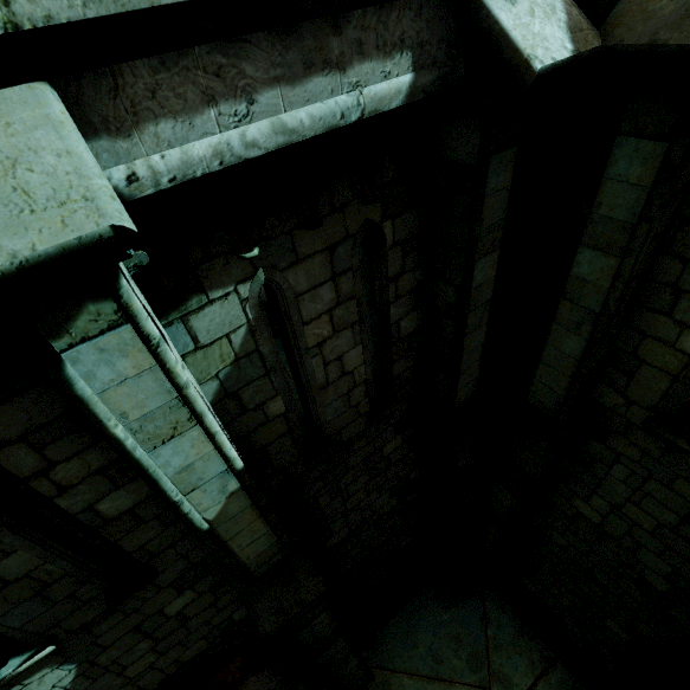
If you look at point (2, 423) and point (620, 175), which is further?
point (620, 175)

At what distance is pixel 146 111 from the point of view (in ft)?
5.60

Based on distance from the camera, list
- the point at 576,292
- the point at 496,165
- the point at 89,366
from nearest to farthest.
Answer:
the point at 89,366 < the point at 496,165 < the point at 576,292

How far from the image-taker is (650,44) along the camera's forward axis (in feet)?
7.39

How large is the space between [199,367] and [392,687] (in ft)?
27.5

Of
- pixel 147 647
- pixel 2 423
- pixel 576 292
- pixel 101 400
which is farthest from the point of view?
pixel 147 647

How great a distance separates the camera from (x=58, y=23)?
130 cm

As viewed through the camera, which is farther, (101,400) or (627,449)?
(627,449)

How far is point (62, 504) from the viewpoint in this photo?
2779mm

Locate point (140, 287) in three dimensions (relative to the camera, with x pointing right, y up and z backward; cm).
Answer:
(-128, 36, -230)

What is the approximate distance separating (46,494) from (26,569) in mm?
807

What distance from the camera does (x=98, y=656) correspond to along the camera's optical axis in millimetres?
3968

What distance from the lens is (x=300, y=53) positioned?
1974mm

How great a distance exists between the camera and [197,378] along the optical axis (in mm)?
2918

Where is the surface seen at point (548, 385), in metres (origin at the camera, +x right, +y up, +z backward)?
(2.45, -0.49, -4.71)

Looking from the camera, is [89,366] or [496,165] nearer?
[89,366]

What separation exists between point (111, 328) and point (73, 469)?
1.49 m

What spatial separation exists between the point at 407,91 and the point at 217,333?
2.09m

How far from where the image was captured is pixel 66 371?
1826 mm

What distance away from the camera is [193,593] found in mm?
4419

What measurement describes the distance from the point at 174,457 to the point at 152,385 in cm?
67

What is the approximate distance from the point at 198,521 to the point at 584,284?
13.3ft

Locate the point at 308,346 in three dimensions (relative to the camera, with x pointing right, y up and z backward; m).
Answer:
(-0.35, -0.01, -3.48)
